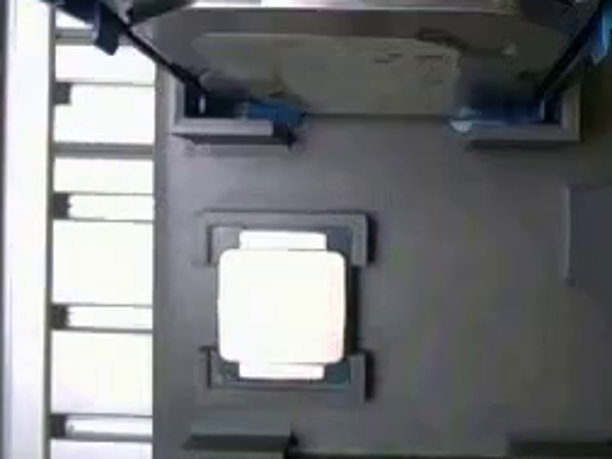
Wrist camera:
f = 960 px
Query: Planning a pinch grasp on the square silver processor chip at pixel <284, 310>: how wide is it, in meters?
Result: My estimate is 0.042 m.
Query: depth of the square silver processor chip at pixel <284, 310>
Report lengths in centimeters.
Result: The camera is 31.6 cm from the square silver processor chip at pixel <284, 310>.
